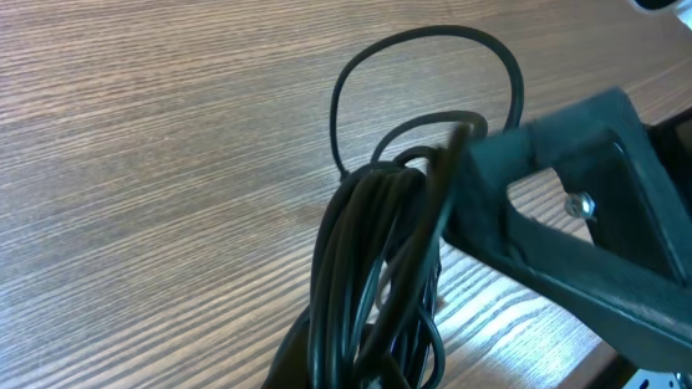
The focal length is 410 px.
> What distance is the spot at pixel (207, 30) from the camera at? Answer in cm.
Approximately 27.0 centimetres.
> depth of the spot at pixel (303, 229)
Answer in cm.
It's roughly 27.0 centimetres from the lens.
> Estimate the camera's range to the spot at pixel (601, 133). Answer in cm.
I'd estimate 9.4 centimetres.
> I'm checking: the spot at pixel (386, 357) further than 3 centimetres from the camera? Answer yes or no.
Yes
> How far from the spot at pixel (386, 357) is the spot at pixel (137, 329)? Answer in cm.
Looks like 19.3 centimetres.
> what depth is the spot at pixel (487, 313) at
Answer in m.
That's 0.323 metres.
